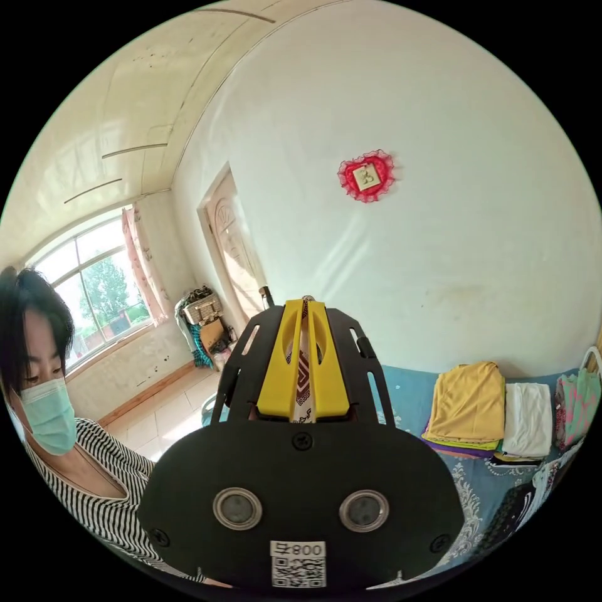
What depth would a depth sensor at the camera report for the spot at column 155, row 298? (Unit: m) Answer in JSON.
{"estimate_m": 2.32}
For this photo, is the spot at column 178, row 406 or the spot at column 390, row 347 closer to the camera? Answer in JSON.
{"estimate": "spot at column 390, row 347"}
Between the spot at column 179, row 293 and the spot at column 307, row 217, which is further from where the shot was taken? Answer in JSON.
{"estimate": "spot at column 179, row 293"}
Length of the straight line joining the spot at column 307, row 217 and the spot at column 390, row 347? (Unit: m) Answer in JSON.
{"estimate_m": 0.93}
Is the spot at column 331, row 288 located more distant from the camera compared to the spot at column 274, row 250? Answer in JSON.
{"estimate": false}
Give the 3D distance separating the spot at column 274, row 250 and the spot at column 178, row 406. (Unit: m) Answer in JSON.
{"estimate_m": 2.74}
